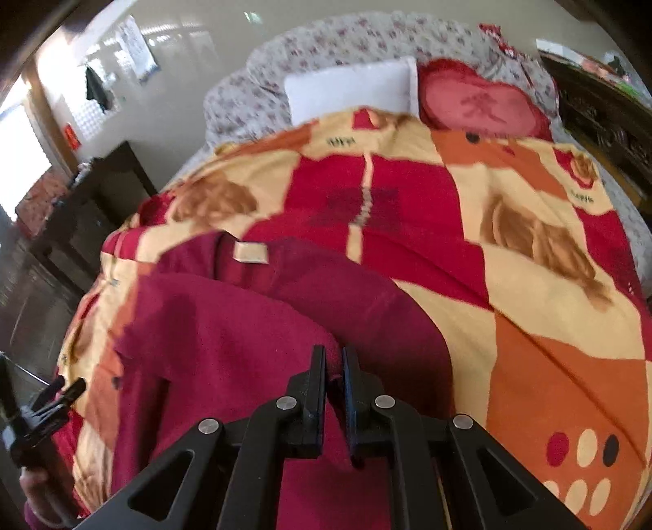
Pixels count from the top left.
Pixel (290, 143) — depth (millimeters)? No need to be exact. 416
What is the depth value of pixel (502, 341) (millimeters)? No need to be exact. 174
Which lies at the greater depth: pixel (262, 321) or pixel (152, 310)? pixel (152, 310)
